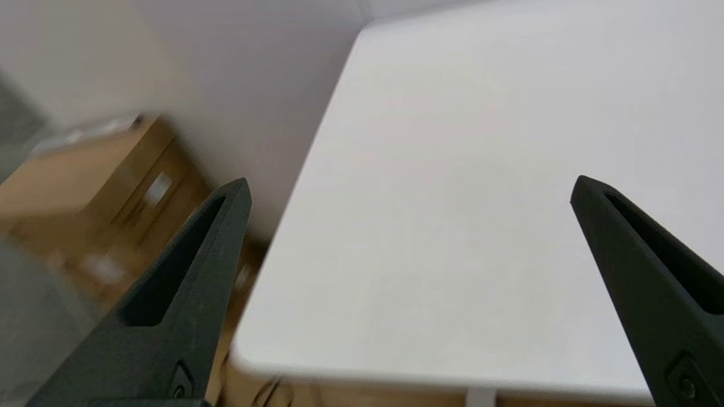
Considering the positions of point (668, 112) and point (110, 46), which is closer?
point (668, 112)

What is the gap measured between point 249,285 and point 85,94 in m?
0.716

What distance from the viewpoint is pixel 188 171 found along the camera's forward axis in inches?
47.22

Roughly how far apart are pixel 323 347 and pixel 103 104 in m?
1.049

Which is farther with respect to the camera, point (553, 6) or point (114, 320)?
point (553, 6)

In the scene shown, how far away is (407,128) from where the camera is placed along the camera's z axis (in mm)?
506

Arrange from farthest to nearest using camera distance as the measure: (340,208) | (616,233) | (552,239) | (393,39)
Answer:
(393,39) → (340,208) → (552,239) → (616,233)

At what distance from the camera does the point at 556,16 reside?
1.862 ft

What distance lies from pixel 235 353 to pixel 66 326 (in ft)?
5.637

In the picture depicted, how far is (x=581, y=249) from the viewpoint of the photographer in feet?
1.074

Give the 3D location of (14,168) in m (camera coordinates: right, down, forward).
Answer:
(-2.286, -0.230, 2.927)

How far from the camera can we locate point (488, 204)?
0.388 metres

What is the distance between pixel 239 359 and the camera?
1.205 ft

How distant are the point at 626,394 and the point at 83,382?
295 millimetres

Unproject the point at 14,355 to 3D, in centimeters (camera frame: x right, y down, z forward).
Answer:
(-133.4, 58.5, 170.4)

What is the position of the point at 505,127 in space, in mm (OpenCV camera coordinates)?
(155, -82, 451)

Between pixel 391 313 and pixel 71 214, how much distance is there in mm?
882

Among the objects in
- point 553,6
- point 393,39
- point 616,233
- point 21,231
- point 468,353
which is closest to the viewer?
point 616,233

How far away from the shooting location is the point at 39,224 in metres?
1.010

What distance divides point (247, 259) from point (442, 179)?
3.795 feet

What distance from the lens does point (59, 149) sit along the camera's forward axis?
116.9 centimetres

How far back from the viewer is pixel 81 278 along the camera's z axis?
1.217 m

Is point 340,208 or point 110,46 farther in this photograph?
point 110,46
